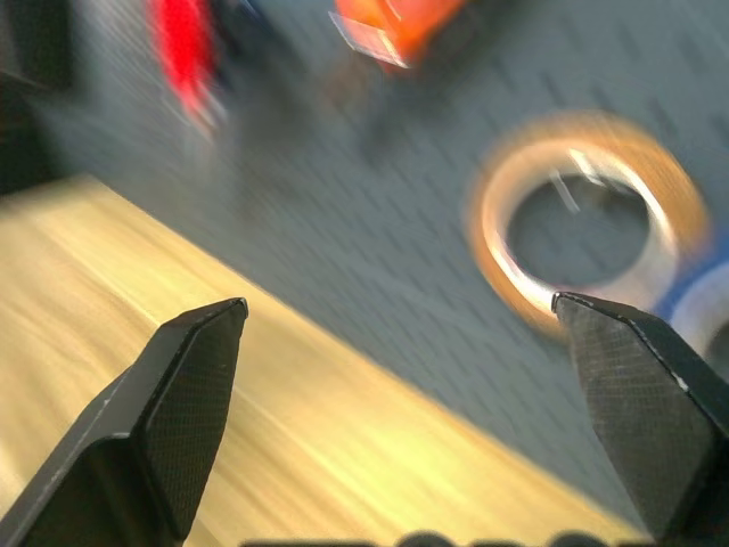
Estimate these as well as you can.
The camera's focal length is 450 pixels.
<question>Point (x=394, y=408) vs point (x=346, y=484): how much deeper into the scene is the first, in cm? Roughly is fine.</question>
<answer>5</answer>
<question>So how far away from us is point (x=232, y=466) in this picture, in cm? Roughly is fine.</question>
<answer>30</answer>
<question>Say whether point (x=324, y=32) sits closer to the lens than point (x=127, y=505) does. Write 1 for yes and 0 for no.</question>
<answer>0</answer>
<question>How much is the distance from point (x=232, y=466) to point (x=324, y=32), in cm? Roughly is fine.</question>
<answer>28</answer>
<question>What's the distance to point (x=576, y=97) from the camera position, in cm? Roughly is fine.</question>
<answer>20</answer>
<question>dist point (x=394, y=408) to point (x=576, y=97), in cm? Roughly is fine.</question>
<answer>25</answer>
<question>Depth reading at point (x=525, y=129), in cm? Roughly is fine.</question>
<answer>22</answer>
